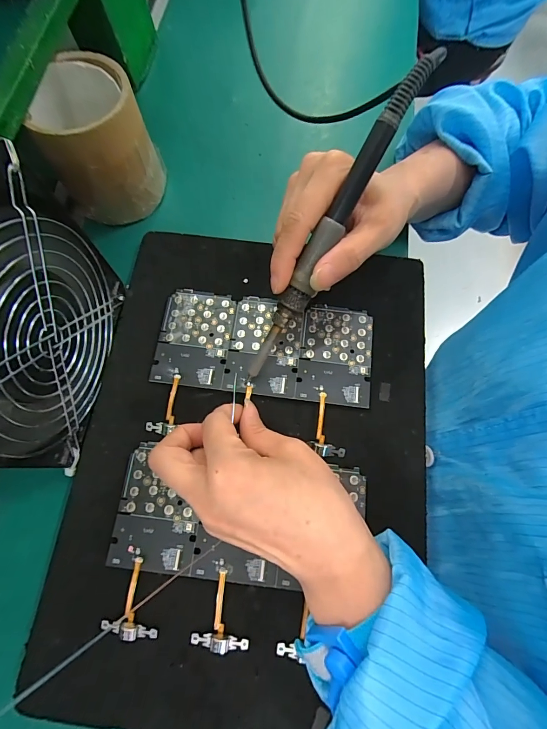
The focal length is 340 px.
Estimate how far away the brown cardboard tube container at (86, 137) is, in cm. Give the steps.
Edge pixels: (57, 53), (126, 224)
Physical size ≈ 15.4 cm
Apparent size = √((126 - 57)² + (224 - 53)²) = 184 px
Depth = focal length · physical size / apparent size = 340 · 15.4 / 184 = 28.5 cm
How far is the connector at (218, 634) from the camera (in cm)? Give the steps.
Edge pixels: (221, 569), (221, 655)
Physical size ≈ 5.5 cm
Apparent size = 655 - 569 = 86 px
Depth = focal length · physical size / apparent size = 340 · 5.5 / 86 = 21.7 cm
